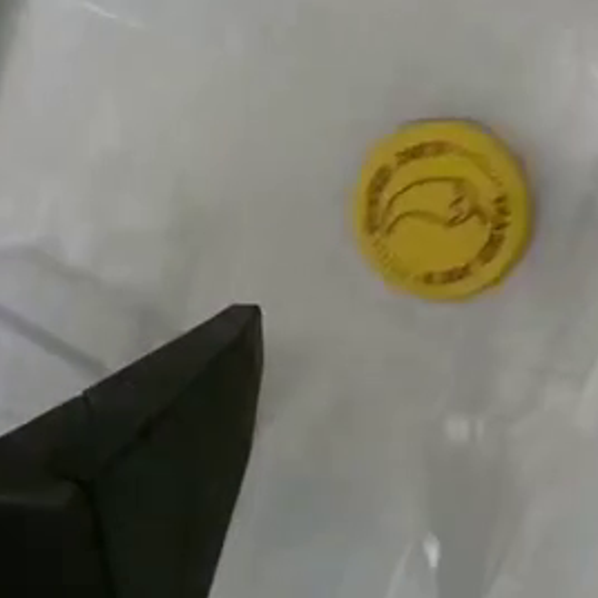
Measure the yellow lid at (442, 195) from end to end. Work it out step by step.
Real span ≈ 4.7 cm
Opposite edges: (442, 121), (442, 300)
Span in the image = 300 − 121 = 179 px
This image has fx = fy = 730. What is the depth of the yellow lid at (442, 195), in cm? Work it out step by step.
Distance = focal length × real span ÷ span in the image = 730 × 4.7 ÷ 179 = 19.2 cm
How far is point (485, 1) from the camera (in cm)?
28.6
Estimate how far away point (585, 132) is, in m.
0.29
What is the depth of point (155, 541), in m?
0.07
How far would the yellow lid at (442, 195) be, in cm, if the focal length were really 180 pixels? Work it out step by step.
Distance = focal length × real span ÷ span in the image = 180 × 4.7 ÷ 179 = 4.7 cm
